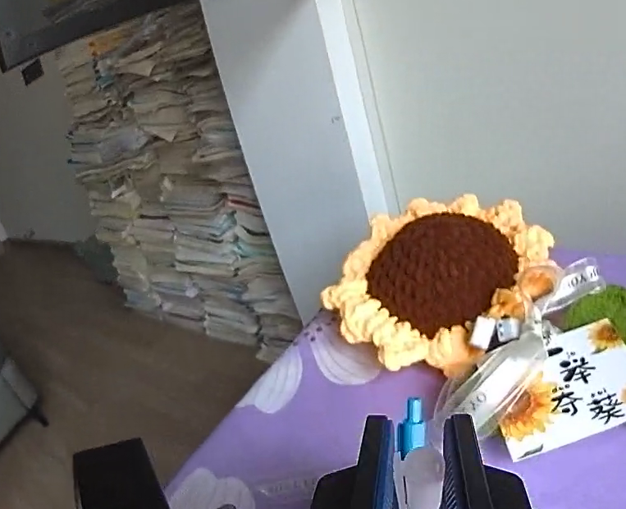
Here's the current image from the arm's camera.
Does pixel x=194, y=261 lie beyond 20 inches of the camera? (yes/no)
yes
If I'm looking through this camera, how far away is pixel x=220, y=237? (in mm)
Roughly 1216 millimetres.
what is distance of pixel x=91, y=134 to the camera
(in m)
About 1.349 metres from the camera.
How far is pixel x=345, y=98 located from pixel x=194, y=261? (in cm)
Estimated: 75.6 centimetres.
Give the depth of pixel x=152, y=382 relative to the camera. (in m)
That's 1.388 metres.
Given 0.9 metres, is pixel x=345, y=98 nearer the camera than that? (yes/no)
yes
